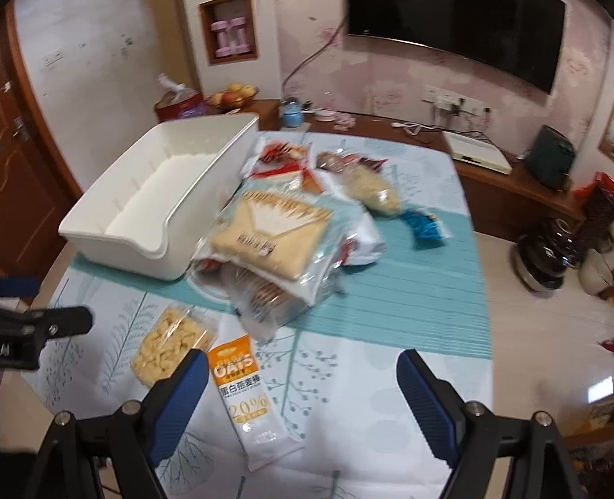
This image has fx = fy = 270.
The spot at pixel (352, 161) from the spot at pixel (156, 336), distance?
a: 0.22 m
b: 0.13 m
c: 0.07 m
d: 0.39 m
d
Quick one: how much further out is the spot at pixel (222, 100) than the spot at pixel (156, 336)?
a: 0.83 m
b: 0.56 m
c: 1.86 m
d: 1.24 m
a
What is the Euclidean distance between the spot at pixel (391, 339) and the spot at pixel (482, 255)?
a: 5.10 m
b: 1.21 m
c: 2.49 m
b
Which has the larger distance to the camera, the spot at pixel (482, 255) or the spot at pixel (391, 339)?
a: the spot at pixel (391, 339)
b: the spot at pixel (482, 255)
b
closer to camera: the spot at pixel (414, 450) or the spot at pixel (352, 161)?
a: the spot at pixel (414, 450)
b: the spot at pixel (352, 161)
a
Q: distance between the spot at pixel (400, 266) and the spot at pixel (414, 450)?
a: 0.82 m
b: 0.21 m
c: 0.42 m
b
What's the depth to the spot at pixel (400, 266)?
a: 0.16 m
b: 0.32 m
b
